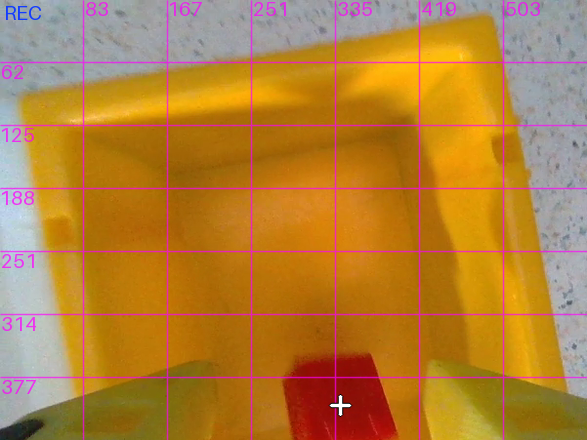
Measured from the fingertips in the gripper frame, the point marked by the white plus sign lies 0.007 m right, 0.032 m down and 0.019 m forward.
